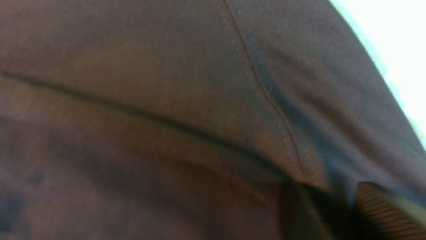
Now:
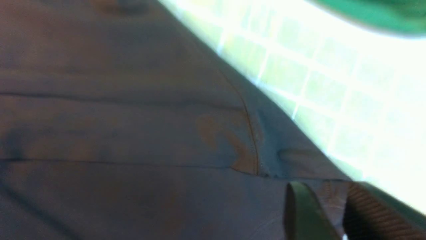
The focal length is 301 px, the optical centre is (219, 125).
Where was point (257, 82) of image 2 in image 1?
out of view
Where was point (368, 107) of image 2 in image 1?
out of view
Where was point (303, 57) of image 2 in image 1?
out of view
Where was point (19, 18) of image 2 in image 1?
out of view
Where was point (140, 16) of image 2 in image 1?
out of view
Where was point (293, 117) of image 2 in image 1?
out of view
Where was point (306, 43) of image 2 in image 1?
out of view
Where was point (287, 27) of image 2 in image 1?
out of view
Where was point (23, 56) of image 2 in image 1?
out of view
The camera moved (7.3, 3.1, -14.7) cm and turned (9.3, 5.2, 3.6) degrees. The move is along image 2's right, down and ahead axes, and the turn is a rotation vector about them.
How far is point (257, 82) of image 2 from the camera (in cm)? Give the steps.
Match in image 1: out of view, so can't triangulate
Depth ≈ 29.4 cm
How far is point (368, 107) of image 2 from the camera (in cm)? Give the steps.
Match in image 1: out of view, so can't triangulate
Depth ≈ 31.3 cm
